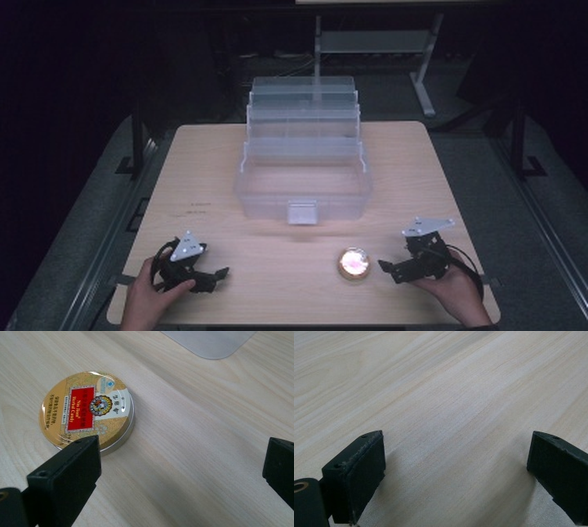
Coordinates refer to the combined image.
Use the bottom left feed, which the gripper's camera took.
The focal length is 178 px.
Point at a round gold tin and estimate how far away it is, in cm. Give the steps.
Location: (87, 411)
Edge pixels: (39, 412), (133, 412)
Size in the image = 133 - 39 = 94 px
Physical size ~ 7.1 cm
Distance = focal length * physical size / size in the image = 178 * 7.1 / 94 = 13.4 cm
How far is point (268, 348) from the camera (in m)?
0.189
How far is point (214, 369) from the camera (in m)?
0.178
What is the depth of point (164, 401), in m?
0.163
